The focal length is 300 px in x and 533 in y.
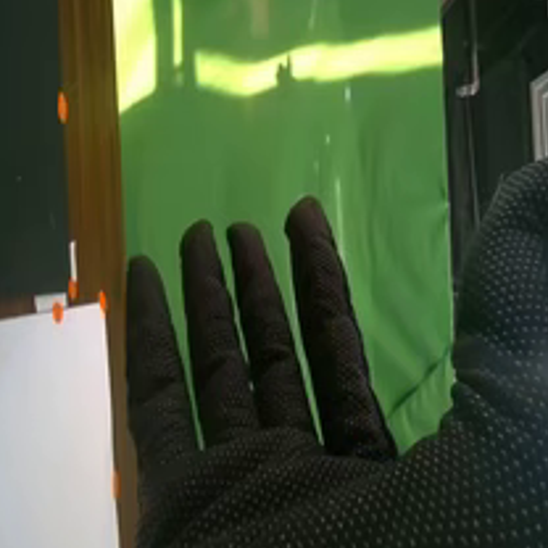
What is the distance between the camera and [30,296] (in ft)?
0.87

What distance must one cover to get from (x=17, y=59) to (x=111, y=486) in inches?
11.25

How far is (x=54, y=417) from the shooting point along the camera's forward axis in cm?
28.8

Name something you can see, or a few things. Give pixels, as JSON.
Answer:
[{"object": "bright green cloth", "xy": [277, 148]}]

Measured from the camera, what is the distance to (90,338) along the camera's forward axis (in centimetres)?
35.3

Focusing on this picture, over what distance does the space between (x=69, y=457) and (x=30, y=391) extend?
67mm

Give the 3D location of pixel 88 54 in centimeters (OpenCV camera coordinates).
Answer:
(-23.8, -15.8, 37.4)

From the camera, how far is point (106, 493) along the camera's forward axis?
36.4cm

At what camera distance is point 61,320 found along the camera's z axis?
30.5 centimetres

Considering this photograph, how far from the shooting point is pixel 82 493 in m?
0.32

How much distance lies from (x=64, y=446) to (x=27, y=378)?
62mm

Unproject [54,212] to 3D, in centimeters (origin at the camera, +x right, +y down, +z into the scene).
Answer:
(-22.9, -3.6, 30.4)

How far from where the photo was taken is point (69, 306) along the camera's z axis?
0.32 m

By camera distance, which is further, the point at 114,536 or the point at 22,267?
the point at 114,536

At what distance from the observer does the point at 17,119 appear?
26.6 cm

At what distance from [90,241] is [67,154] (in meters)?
0.06
